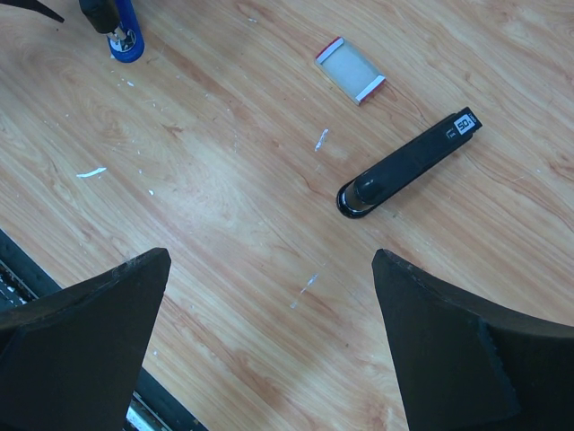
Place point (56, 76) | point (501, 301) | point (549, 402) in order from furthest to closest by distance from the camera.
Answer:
point (56, 76)
point (501, 301)
point (549, 402)

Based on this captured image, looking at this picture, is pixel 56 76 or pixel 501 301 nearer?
pixel 501 301

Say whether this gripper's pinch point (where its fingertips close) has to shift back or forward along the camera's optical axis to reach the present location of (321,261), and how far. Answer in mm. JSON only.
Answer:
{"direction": "forward", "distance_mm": 201}

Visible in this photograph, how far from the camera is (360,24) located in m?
0.375

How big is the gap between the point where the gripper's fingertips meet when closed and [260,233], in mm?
209

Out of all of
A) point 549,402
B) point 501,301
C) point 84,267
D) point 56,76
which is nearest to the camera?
point 549,402

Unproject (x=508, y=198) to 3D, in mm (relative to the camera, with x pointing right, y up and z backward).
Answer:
(224, 14, -345)

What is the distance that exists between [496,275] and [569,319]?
77mm

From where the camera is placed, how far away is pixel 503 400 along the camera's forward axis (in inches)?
2.55

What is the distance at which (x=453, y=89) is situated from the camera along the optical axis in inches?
14.19

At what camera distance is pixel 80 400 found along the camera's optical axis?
87 mm

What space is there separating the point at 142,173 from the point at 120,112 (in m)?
0.074

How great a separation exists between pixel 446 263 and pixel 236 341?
22.2cm

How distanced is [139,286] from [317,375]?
0.875 ft

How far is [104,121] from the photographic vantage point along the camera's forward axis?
38.1cm

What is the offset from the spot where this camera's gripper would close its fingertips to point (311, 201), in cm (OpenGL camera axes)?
(3.4, 3.1, -20.8)

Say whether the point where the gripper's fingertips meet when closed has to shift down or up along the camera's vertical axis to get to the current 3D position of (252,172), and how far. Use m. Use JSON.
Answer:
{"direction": "up", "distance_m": 0.062}

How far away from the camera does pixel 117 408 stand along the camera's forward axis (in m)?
0.107

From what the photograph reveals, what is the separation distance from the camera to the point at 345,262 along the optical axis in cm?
34.9

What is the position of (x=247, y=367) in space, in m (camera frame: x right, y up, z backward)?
(-0.036, -0.152, -0.343)

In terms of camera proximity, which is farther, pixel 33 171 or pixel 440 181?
pixel 33 171

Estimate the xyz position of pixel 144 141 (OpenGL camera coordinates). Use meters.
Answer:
(-0.151, 0.078, -0.376)

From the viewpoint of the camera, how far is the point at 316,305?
0.346m

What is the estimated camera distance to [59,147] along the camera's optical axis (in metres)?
0.381

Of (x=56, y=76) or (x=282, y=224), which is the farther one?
(x=56, y=76)

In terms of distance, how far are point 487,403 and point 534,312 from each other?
335 mm
